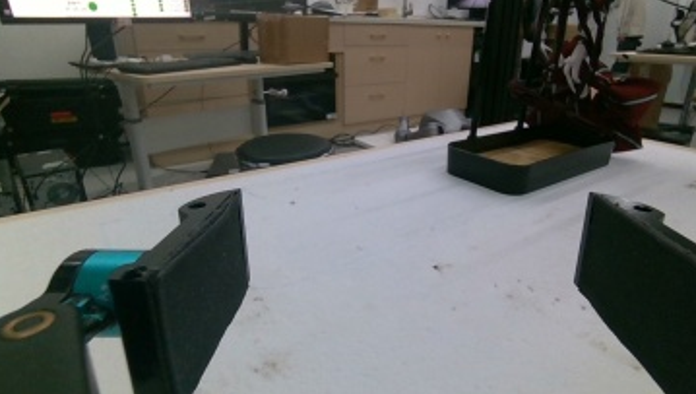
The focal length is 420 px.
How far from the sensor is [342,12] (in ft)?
9.930

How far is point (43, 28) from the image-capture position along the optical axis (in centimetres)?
233.4

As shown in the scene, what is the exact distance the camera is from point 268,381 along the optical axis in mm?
188

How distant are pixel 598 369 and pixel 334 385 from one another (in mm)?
123

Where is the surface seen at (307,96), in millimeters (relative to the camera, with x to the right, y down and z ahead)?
(-268, -675, 2819)

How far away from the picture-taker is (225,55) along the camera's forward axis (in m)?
1.677

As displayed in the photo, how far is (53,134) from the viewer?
7.300 feet

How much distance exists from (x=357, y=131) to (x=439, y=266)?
2843 millimetres

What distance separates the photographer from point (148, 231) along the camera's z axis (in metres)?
0.327

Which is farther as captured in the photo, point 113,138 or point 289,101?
point 289,101

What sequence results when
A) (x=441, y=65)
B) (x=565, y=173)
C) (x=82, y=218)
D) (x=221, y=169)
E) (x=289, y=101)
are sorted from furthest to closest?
(x=441, y=65) → (x=289, y=101) → (x=221, y=169) → (x=565, y=173) → (x=82, y=218)

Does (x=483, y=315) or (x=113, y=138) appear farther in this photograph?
(x=113, y=138)

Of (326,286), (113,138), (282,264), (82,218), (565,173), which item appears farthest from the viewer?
(113,138)

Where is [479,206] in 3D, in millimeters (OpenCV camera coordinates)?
(117, 9, 367)

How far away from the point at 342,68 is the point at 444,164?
252.2 cm

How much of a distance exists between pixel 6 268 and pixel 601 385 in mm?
348

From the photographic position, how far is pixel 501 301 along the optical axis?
239 mm

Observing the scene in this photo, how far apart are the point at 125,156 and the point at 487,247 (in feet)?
8.063

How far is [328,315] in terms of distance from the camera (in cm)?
23.0

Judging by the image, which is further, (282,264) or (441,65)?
(441,65)

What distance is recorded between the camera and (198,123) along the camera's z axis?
1.856m

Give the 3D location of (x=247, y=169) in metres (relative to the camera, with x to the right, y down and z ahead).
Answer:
(-0.302, -0.082, 1.285)

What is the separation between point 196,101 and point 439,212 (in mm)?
2000
